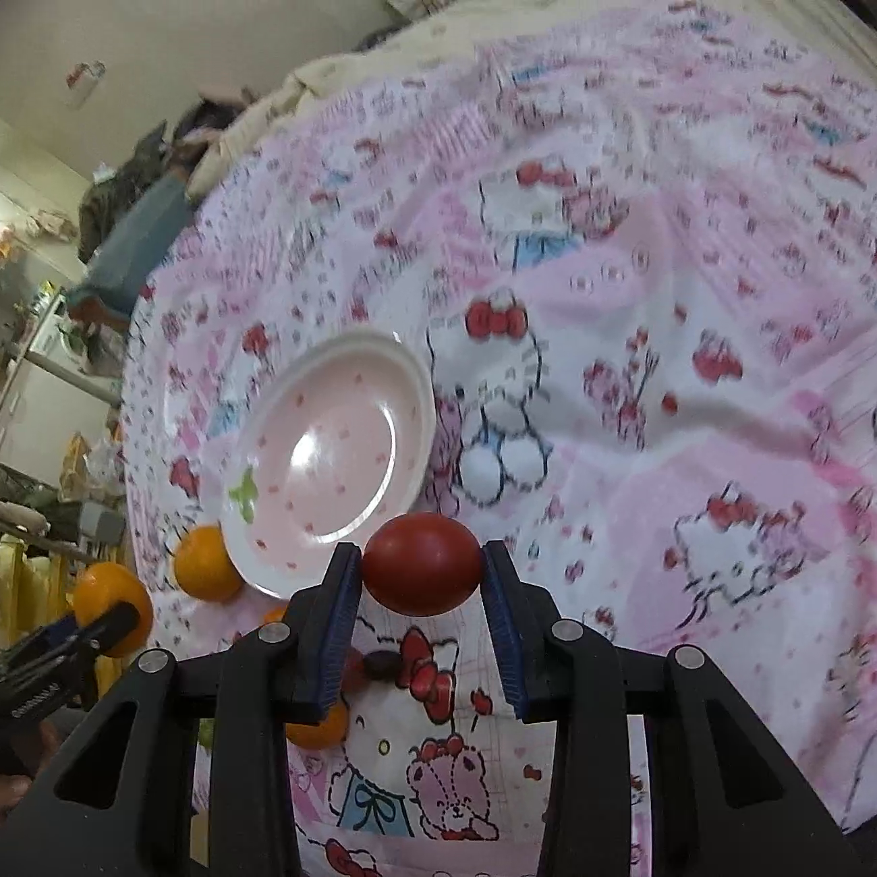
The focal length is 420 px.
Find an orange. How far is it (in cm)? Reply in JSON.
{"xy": [206, 573], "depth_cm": 27.0}
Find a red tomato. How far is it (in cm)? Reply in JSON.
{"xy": [423, 561], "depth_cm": 11.4}
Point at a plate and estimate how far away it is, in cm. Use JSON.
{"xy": [330, 458], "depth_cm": 30.3}
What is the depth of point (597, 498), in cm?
19.1
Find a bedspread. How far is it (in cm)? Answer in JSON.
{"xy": [674, 266], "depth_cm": 19.4}
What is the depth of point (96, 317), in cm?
45.5
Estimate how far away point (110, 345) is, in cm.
70.9
